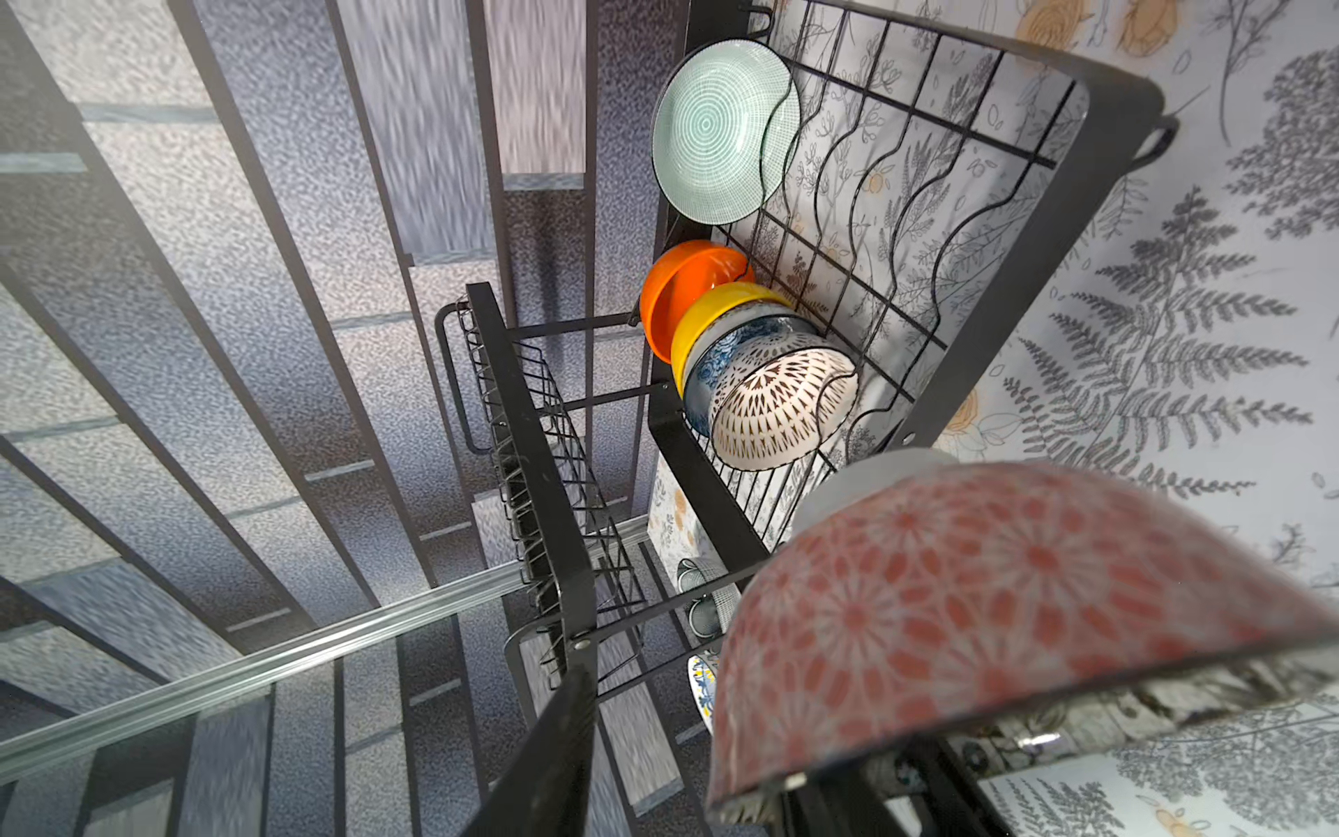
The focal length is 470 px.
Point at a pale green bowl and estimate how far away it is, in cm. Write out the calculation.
Position in the image: (727, 111)
Edges: (656, 115), (791, 146)
Size in pixels = √((791 − 656)² + (146 − 115)²) = 139 px
Real size ≈ 10.6 cm
Distance = focal length × real size ÷ size in pixels = 470 × 10.6 ÷ 139 = 35.8 cm
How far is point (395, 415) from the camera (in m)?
0.561
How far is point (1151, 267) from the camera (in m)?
0.200
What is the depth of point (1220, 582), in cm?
6.0
